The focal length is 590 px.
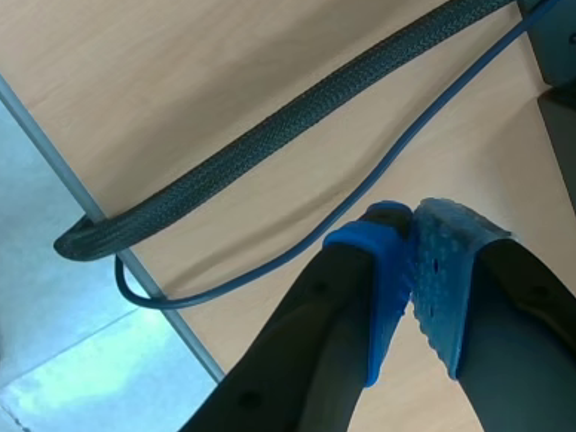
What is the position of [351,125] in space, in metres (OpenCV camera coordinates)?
(0.033, -0.047, 0.302)

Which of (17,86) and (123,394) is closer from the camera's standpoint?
(17,86)

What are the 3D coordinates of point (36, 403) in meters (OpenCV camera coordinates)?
(-0.467, 0.350, 1.158)

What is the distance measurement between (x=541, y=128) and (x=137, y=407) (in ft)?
3.496

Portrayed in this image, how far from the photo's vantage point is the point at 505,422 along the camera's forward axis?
0.092 metres

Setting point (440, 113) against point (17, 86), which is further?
point (440, 113)

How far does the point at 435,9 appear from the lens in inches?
10.08

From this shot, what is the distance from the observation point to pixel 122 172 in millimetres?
297

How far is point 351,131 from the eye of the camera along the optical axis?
0.303 m

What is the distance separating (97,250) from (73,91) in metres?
0.077

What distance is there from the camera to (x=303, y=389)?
0.071 metres

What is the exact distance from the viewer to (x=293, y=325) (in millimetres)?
83

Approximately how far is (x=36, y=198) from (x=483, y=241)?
1.015 metres

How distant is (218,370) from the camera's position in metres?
0.343

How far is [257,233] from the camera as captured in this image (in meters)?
0.318

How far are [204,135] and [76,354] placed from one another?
3.118 feet

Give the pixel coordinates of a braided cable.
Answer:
(370, 82)

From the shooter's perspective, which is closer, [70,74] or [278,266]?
[70,74]
